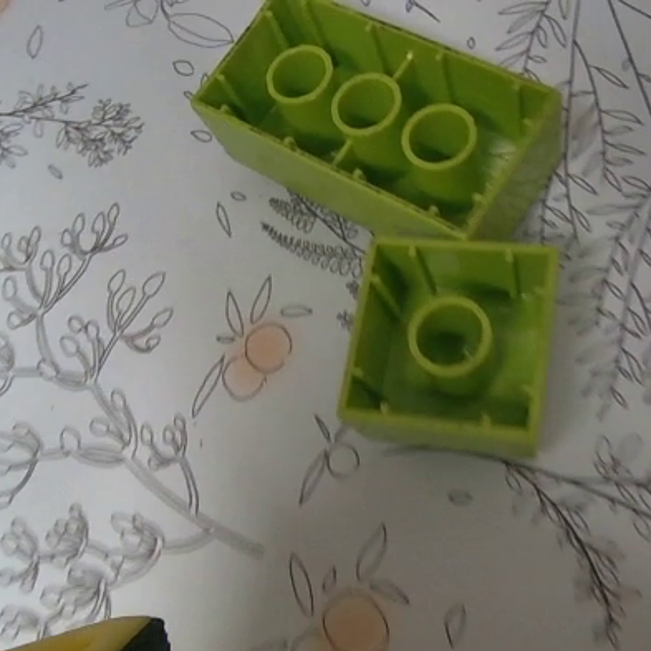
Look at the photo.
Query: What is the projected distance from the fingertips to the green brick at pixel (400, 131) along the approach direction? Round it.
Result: 0.06 meters
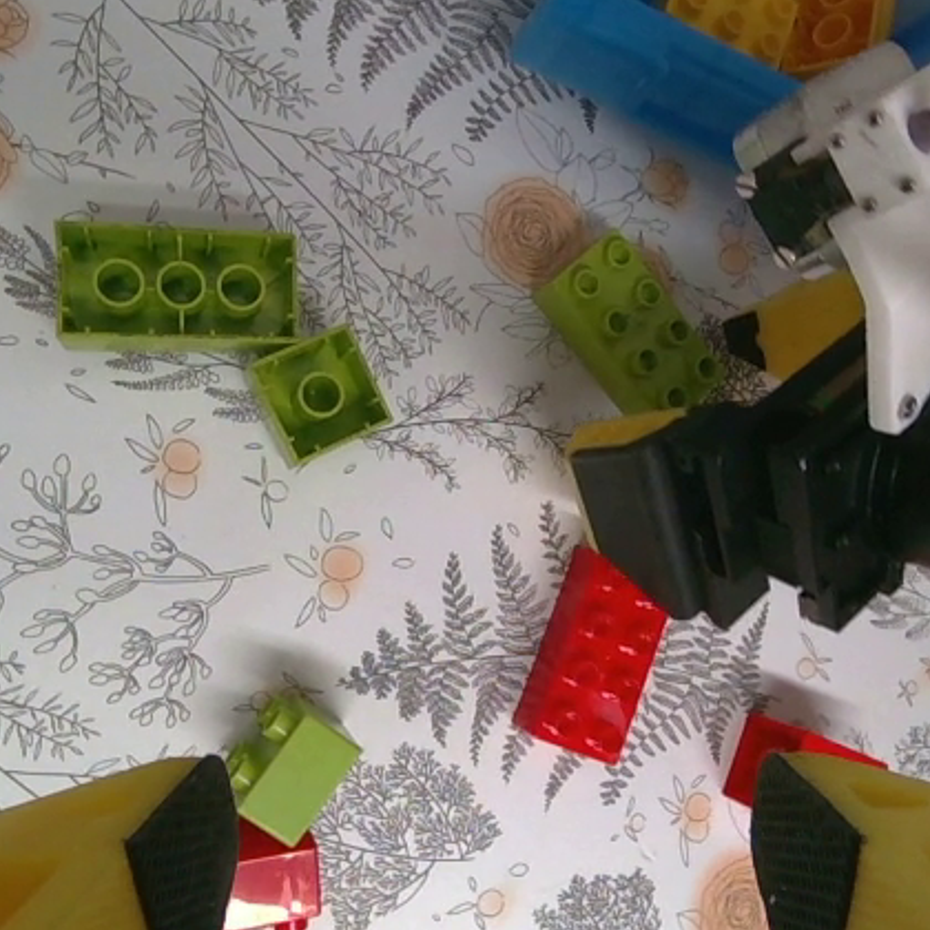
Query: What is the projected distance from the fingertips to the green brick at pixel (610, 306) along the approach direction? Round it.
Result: 0.21 meters
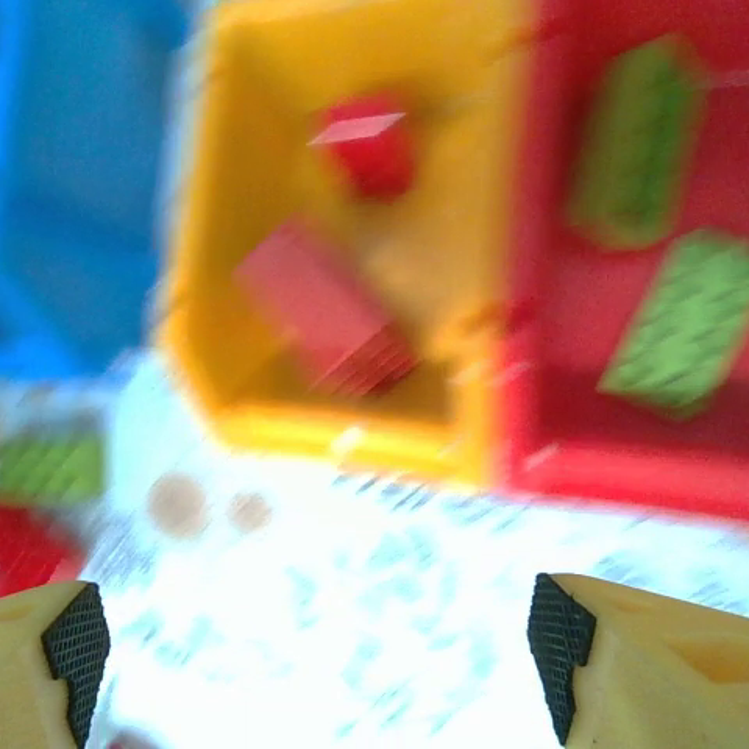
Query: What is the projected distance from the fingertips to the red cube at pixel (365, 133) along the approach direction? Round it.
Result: 0.19 meters
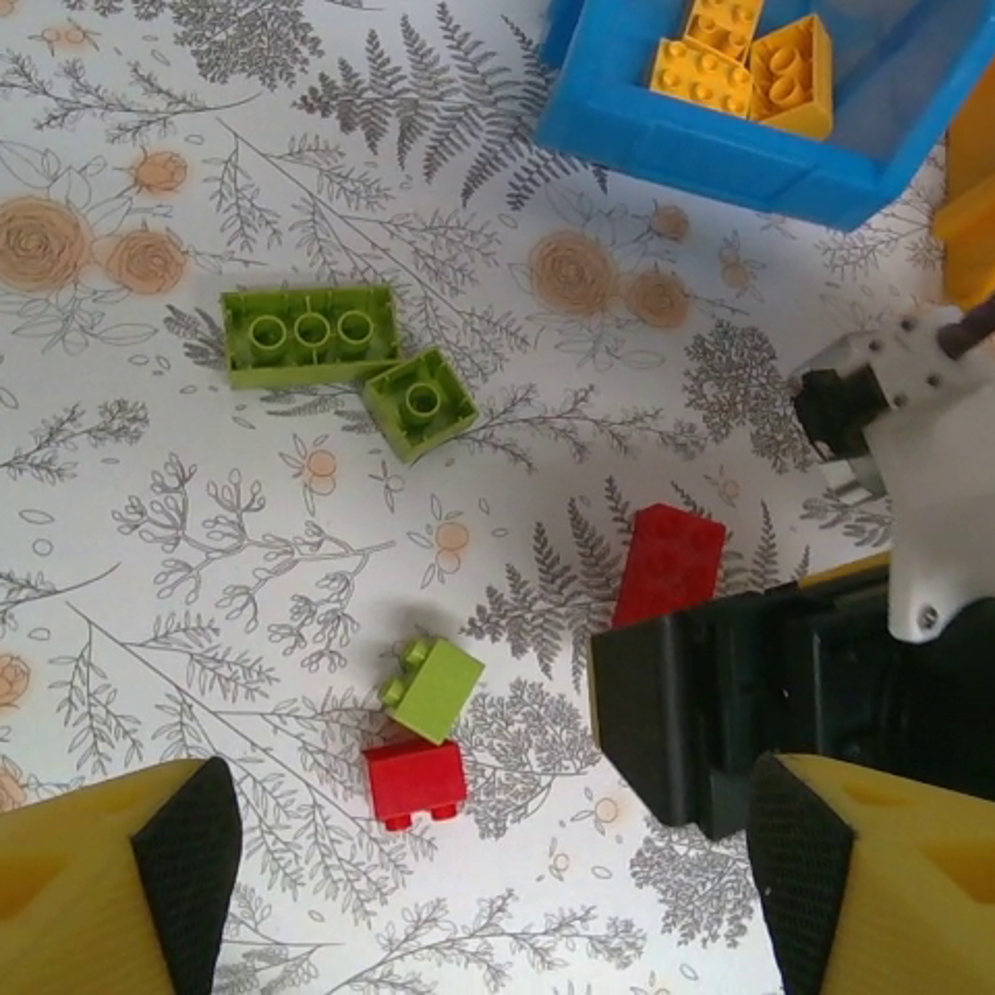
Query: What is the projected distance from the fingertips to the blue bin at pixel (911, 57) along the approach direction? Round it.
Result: 0.30 meters
